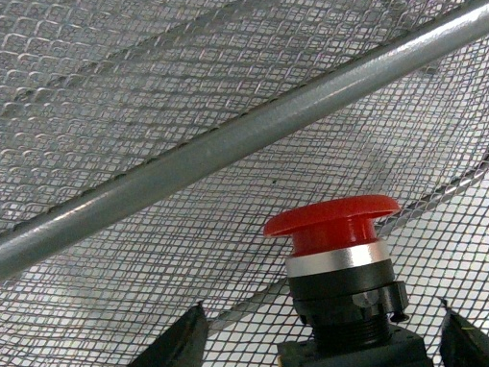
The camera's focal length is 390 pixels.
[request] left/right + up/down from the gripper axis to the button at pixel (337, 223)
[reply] right: 0.5 cm, up: 2.0 cm
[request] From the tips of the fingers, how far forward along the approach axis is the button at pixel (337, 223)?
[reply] 1.0 cm
